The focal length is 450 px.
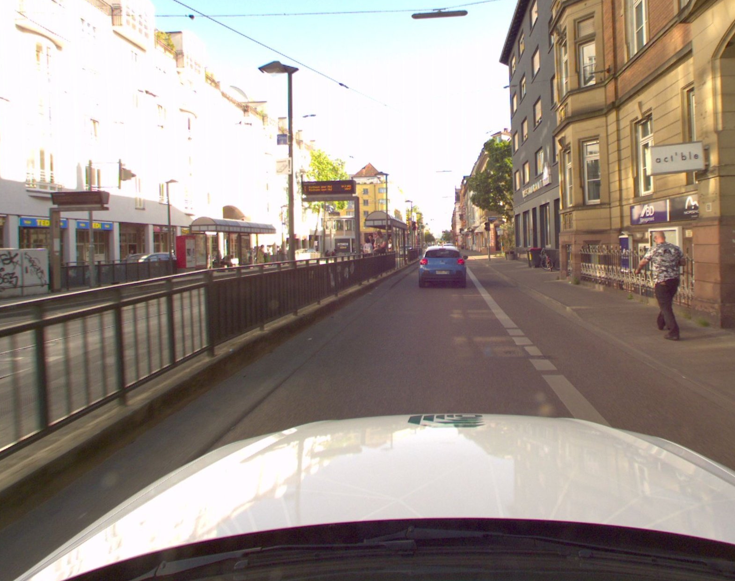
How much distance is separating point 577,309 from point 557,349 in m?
3.44

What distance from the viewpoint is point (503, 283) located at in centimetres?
1671

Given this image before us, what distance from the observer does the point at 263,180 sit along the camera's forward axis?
5263 centimetres

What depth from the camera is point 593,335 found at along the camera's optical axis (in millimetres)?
7494

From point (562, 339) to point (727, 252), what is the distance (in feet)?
10.4

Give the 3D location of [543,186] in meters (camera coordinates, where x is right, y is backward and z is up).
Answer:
(9.38, -22.60, 5.40)

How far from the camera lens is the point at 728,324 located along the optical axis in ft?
22.3

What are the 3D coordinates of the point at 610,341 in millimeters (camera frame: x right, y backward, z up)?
(3963, -6979, -834)

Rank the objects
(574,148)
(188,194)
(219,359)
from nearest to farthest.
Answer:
(219,359) → (574,148) → (188,194)

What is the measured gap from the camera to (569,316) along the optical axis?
9.39m

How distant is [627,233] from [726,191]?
5286 millimetres

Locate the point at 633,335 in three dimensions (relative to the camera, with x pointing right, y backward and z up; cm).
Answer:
(453, -724, -77)

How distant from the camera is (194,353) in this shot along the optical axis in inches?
231

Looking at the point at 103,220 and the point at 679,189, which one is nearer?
the point at 679,189

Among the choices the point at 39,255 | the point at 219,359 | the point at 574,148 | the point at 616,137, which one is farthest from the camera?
the point at 39,255

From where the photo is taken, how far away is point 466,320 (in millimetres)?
9172

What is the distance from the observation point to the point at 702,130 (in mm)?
6922

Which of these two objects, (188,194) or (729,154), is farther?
(188,194)

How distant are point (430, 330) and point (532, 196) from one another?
20.2 meters

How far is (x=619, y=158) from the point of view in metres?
12.5

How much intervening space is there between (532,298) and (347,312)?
220 inches

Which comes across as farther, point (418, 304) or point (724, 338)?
point (418, 304)

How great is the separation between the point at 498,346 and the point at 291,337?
3.35 m
